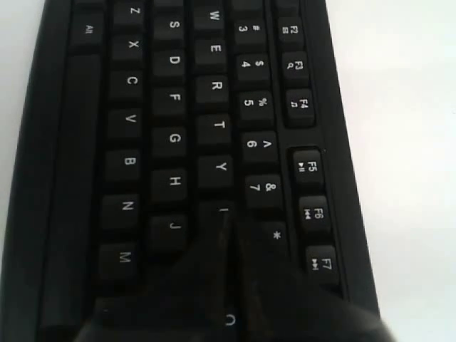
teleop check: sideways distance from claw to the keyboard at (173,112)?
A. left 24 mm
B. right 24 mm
A.
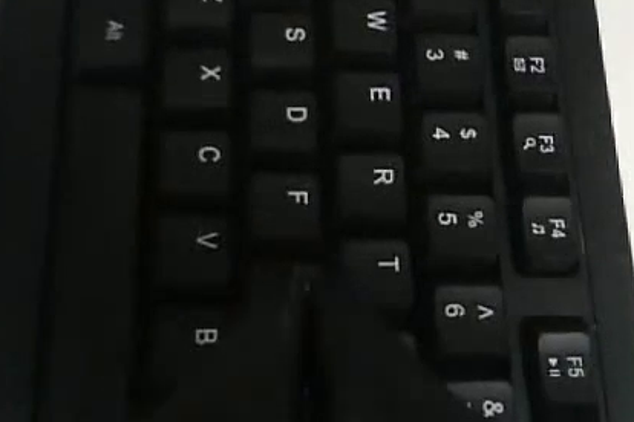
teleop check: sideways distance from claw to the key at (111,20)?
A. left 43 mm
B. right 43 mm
A.
